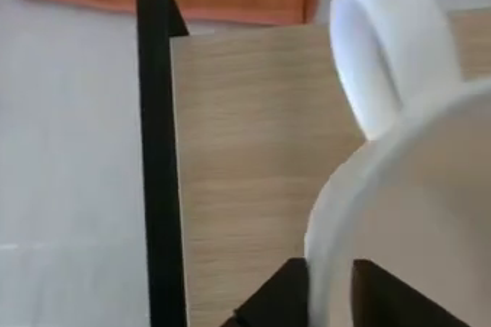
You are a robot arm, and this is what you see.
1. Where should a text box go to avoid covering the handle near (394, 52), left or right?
Left.
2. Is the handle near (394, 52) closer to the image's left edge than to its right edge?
No.
